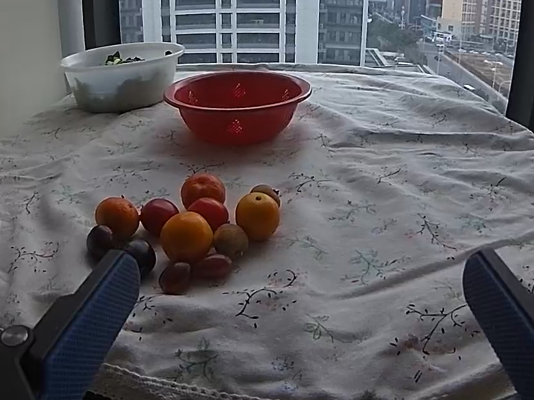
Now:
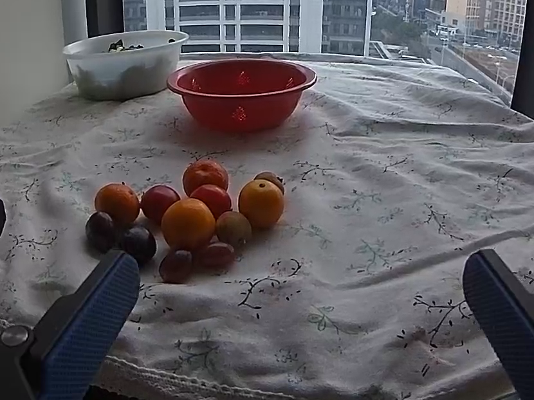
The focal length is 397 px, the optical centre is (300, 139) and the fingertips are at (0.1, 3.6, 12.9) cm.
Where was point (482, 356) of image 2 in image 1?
[472, 363]
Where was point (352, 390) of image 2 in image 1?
[346, 395]
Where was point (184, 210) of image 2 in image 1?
[182, 223]
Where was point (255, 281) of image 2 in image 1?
[252, 292]
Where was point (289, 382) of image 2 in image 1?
[286, 389]
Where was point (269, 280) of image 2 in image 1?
[266, 291]
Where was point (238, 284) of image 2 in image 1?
[235, 295]
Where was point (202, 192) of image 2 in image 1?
[200, 205]
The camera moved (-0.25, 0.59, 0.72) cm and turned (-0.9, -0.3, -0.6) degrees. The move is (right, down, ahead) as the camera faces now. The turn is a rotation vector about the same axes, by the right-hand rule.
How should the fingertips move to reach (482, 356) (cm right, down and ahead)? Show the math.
Match in image 1: (472, 363)
Lens distortion: too large to triangulate
Depth ≈ 18.4 cm
Right of the camera ≈ 10.4 cm
Down from the camera ≈ 12.4 cm
From the fingertips = (right, down, depth) - fingertips = (10.4, 12.4, 18.4) - (0.1, 3.6, 12.9) = (10.3, 8.8, 5.5) cm
Between the fingers? no
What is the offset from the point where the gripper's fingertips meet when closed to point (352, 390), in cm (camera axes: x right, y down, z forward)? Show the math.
Match in image 1: (346, 395)
Lens distortion: too large to triangulate
Depth ≈ 16.9 cm
Right of the camera ≈ 2.6 cm
Down from the camera ≈ 12.6 cm
From the fingertips = (right, down, depth) - fingertips = (2.6, 12.6, 16.9) - (0.1, 3.6, 12.9) = (2.5, 9.0, 4.0) cm
Between the fingers? no
